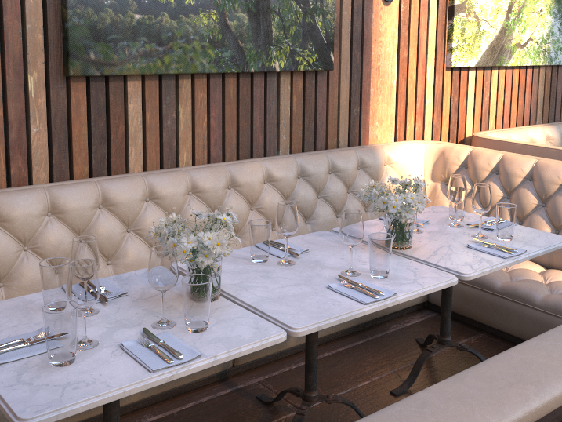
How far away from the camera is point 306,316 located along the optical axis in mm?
2261

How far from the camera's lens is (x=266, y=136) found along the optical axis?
13.4 ft

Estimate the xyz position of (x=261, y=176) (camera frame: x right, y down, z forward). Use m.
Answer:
(-0.11, -0.19, 3.86)

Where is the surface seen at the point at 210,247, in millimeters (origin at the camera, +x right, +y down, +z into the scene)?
(-221, 113, 2228)

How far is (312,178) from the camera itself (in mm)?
4065

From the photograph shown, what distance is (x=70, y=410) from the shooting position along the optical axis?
5.75ft

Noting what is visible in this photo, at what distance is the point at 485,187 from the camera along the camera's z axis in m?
3.02

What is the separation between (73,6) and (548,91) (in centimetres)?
418

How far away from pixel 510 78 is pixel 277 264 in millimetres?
3510

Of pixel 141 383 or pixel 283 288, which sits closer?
pixel 141 383

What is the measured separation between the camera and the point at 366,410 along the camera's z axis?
3.01m

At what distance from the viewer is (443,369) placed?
3.35 metres

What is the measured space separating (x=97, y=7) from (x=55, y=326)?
6.14 ft

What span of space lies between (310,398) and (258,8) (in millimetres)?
2117

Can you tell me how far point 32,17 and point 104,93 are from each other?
1.60ft

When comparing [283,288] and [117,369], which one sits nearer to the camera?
[117,369]

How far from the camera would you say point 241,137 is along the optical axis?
398 centimetres

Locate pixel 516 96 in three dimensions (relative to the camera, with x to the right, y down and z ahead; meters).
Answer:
(1.93, -0.93, 5.53)

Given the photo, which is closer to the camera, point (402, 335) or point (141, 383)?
point (141, 383)

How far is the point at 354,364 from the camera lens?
342 cm

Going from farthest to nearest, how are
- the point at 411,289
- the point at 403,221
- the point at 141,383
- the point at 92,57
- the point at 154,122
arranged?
the point at 154,122
the point at 92,57
the point at 403,221
the point at 411,289
the point at 141,383

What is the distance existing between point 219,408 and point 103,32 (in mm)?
1795

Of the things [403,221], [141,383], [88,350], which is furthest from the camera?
[403,221]
